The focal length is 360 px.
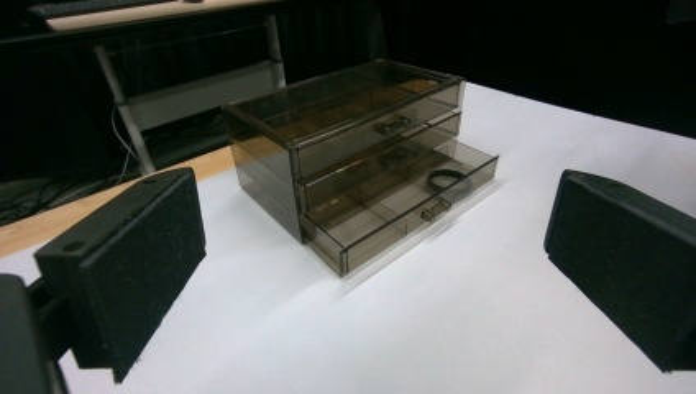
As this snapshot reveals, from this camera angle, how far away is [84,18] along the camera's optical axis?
3.521 ft

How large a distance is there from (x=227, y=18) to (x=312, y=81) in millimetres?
857

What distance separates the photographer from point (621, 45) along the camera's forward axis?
0.738 metres

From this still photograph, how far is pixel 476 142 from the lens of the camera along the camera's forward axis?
497 mm

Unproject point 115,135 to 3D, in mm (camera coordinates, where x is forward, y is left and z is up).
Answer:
(1661, 1091, 291)

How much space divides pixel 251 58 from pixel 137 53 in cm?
60.7

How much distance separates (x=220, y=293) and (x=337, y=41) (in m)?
2.508

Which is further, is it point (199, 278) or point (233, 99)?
point (233, 99)

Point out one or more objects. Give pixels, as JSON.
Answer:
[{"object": "smoky transparent three-drawer box", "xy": [345, 140]}, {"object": "black ring", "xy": [444, 179]}]

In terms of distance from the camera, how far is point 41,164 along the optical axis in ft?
4.868

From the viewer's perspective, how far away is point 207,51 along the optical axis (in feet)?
6.395

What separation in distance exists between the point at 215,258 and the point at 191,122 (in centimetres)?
205.7

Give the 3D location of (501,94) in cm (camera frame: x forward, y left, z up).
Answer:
(64.2, -27.7, 18.6)

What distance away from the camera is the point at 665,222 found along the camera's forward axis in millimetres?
64

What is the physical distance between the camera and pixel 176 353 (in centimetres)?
25.4

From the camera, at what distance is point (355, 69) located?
445 millimetres

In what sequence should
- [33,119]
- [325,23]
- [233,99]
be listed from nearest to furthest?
[33,119], [233,99], [325,23]

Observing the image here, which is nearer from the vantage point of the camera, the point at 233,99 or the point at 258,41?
the point at 233,99
